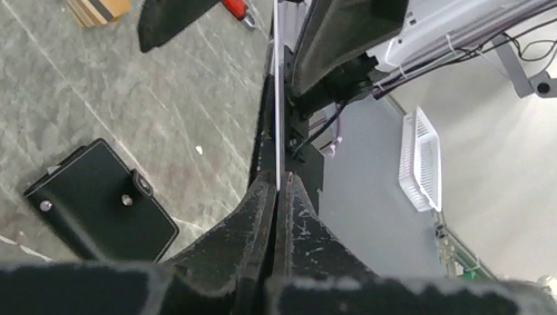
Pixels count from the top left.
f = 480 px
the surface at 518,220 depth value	1.816 m
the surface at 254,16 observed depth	0.719 m
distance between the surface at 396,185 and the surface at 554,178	0.994 m
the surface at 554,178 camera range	1.588 m
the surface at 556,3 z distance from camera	0.830 m
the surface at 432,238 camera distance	0.936 m
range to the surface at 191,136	0.503 m
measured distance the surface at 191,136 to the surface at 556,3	0.726 m
